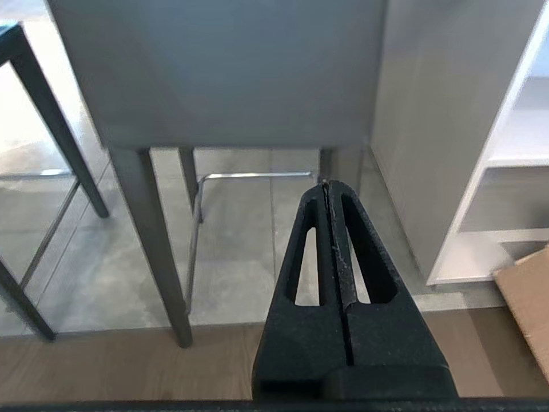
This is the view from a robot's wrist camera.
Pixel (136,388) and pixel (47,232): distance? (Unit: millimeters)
531 millimeters
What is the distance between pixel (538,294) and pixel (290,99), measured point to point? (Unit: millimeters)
687 millimeters
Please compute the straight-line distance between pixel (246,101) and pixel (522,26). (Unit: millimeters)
408 millimeters
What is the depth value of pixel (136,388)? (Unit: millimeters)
830 millimeters
